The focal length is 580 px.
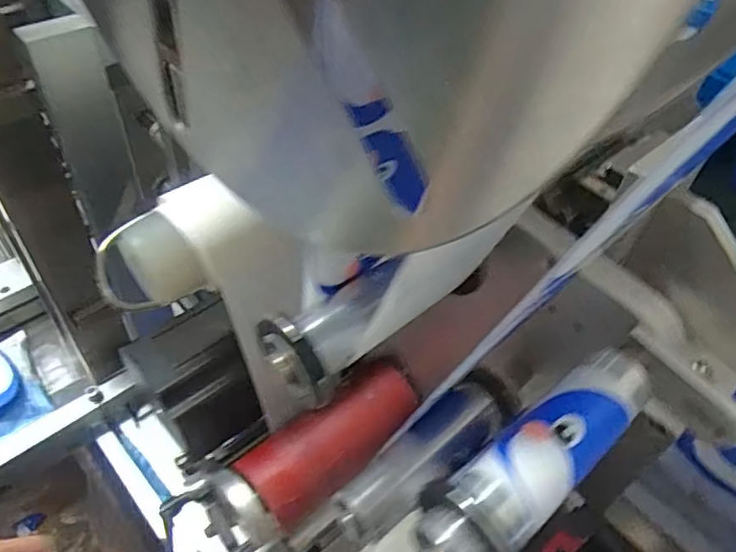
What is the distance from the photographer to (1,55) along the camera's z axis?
468mm

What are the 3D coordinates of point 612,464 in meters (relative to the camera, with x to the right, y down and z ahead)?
(0.213, 0.163, 0.501)

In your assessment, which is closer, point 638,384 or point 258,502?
point 638,384

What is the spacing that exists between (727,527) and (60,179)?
77.1cm

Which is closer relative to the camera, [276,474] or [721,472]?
[276,474]

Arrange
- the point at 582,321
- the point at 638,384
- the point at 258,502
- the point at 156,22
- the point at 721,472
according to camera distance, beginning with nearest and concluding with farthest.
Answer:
the point at 638,384, the point at 582,321, the point at 156,22, the point at 258,502, the point at 721,472

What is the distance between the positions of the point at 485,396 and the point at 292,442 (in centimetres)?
15.6

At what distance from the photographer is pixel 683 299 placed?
455 mm

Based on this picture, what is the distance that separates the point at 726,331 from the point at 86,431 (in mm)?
576

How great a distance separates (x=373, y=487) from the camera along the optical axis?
0.273 m

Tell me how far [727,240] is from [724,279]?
42 millimetres

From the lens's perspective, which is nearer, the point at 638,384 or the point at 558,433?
the point at 558,433

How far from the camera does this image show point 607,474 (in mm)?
505

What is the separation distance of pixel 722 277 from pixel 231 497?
0.383m

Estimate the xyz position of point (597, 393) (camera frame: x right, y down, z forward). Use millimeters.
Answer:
(91, 46, 227)

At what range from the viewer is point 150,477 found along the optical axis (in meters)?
0.552

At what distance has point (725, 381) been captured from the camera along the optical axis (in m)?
0.431

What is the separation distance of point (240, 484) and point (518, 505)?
0.773ft

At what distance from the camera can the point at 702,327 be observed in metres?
0.446

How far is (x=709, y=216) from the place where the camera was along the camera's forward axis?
39.5cm

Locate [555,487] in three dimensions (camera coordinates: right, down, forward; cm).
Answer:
(6.7, 7.5, 20.6)

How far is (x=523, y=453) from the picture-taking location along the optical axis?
210mm

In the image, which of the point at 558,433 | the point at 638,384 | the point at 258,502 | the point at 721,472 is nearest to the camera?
the point at 558,433
